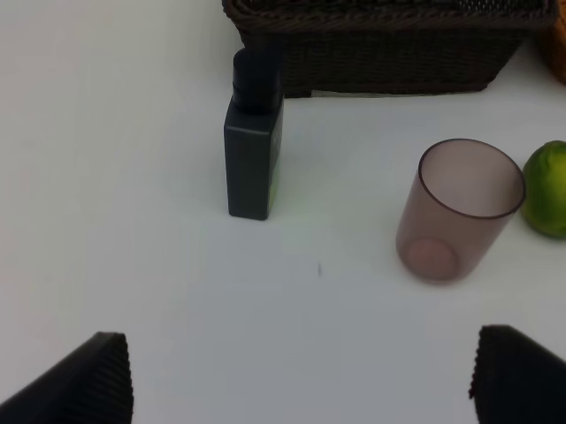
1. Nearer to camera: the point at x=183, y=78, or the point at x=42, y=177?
point at x=42, y=177
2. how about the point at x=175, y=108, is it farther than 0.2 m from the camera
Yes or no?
yes
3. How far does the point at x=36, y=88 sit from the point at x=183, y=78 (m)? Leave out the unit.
0.145
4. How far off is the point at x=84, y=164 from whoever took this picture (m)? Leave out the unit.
0.483
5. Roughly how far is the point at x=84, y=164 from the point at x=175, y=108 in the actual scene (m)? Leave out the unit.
0.106
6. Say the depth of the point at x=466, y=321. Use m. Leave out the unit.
0.395
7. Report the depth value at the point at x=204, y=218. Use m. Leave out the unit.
0.449
